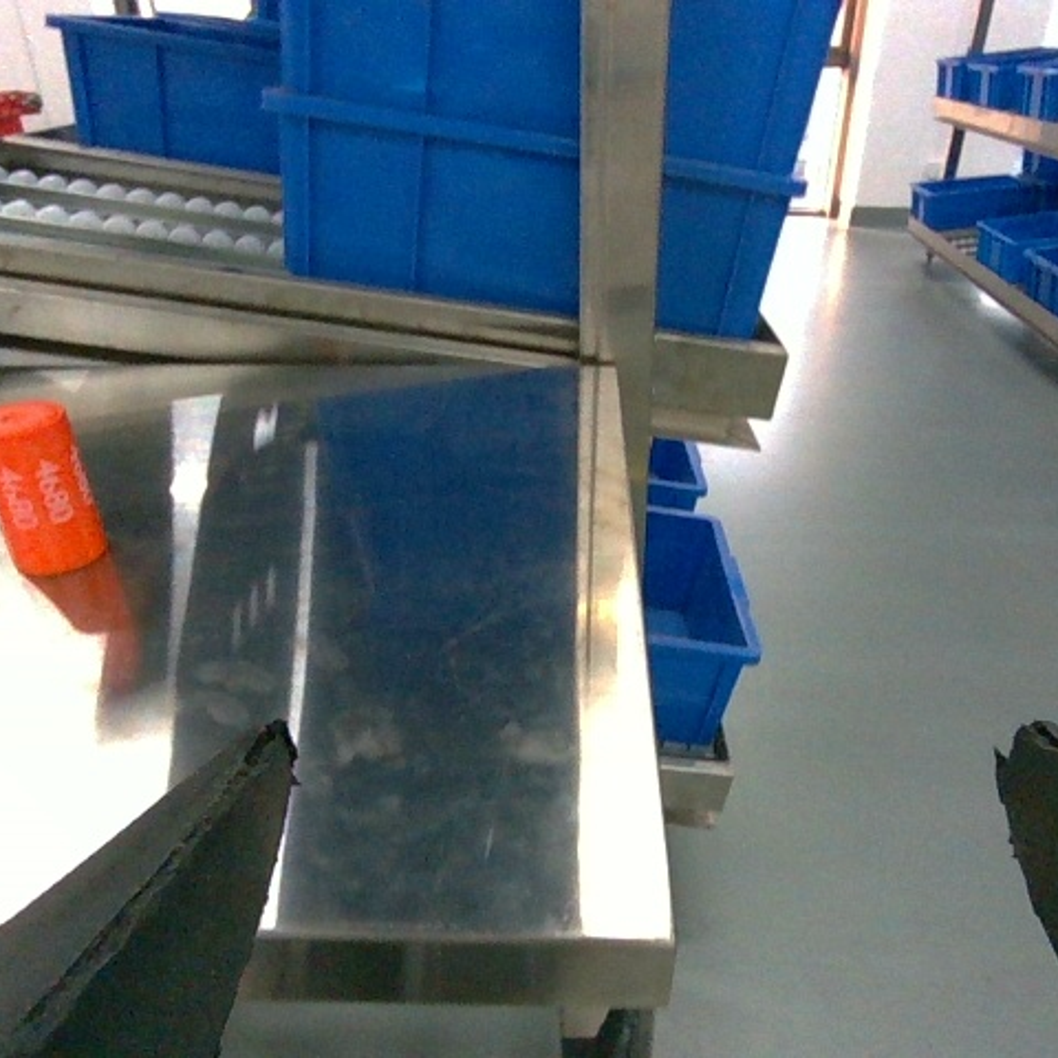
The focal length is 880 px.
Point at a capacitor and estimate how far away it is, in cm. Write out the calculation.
Pixel: (36, 488)
Endpoints: (9, 403), (66, 573)
Apparent size = sqrt((66 - 9)^2 + (573 - 403)^2) = 179 px
Actual size: about 9.3 cm
Depth = focal length * actual size / apparent size = 880 * 9.3 / 179 = 45.7 cm
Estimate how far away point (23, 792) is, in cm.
34.0
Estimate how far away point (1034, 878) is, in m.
0.093
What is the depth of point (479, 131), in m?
0.745
